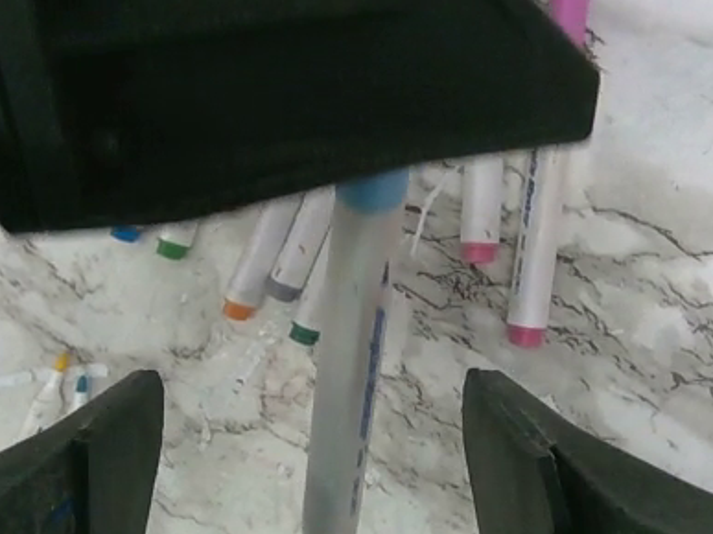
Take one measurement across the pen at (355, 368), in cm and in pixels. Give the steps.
True span ≈ 1.1 cm
Opposite edges: (318, 363), (378, 372)
Apparent span = √((378 - 318)² + (372 - 363)²) = 61 px
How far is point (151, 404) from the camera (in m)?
0.138
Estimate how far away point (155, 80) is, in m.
0.092
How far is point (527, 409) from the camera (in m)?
0.116
